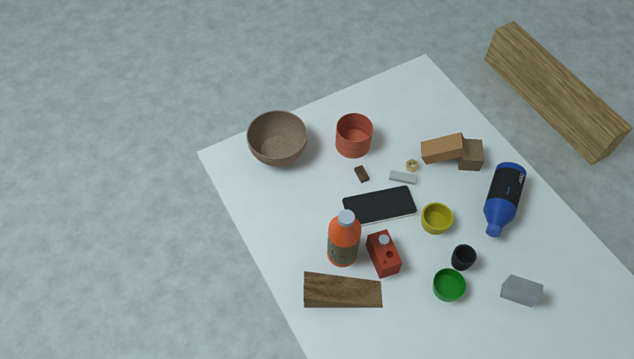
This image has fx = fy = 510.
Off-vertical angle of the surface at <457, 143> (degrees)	60 degrees
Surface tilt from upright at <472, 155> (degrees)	90 degrees
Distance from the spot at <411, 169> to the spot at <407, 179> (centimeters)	3.0 cm
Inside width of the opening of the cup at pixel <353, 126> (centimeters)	8.1 cm
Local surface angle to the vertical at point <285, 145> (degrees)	90 degrees
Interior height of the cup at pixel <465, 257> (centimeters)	3.9 cm
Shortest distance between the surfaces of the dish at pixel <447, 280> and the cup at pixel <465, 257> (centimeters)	1.1 cm
